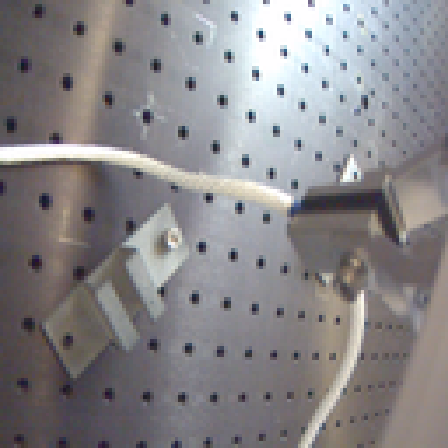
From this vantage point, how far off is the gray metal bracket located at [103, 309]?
16.9 cm
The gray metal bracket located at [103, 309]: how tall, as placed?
2.8 cm
